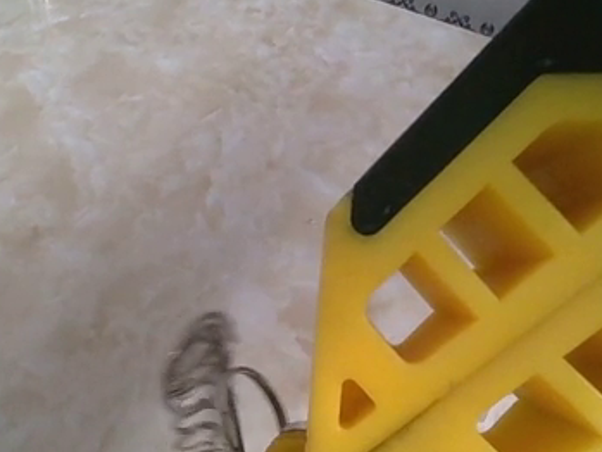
* **deeper object, point x=164, y=154 vs point x=152, y=444:** point x=164, y=154
* **point x=451, y=254 ↔ point x=152, y=444 distance:** 11.8 in
* **point x=506, y=43 ↔ point x=226, y=299 distance:** 13.6 in
